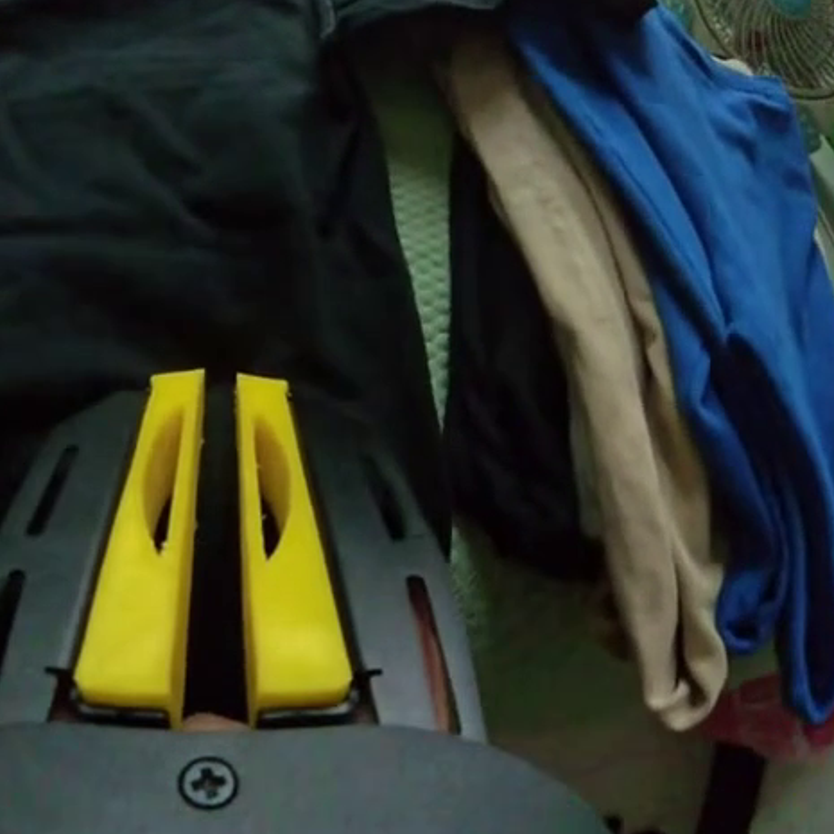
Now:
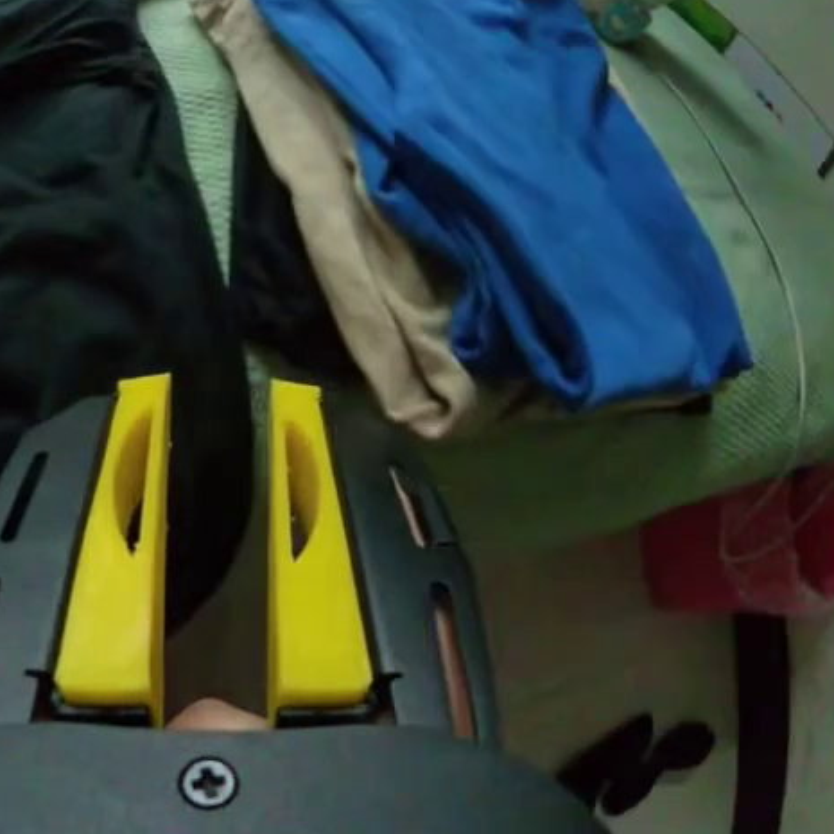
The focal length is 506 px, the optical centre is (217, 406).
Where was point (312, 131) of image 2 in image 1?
[591, 254]
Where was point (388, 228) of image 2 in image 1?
[684, 447]
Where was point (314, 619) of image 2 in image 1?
moved
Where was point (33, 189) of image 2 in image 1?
[181, 208]
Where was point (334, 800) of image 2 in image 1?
on the gripper
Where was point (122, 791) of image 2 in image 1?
on the gripper
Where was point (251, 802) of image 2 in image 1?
on the gripper
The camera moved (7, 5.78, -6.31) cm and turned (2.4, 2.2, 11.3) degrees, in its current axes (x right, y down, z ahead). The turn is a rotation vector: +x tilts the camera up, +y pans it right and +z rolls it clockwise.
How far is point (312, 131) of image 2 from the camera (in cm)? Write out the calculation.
Same point in image 1: (591, 254)
Lens distortion: too large to triangulate
Depth by eye ≈ 21.9 cm
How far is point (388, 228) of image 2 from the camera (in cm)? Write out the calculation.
Same point in image 1: (684, 447)
Lens distortion: too large to triangulate
Depth by eye ≈ 18.1 cm
